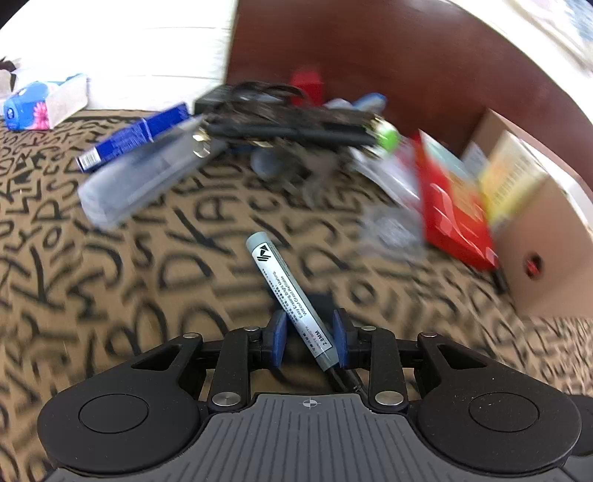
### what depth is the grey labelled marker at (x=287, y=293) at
5.8 inches

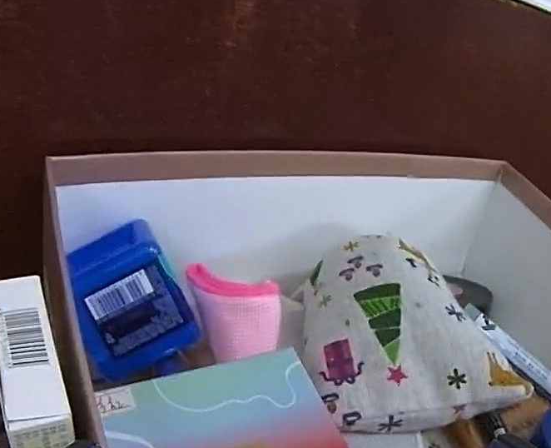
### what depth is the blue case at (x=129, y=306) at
10.9 inches

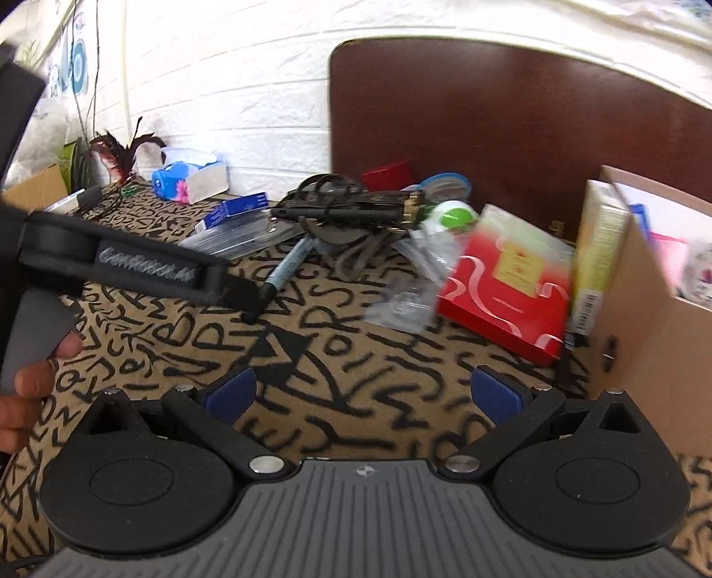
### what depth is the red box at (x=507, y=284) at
9.6 inches

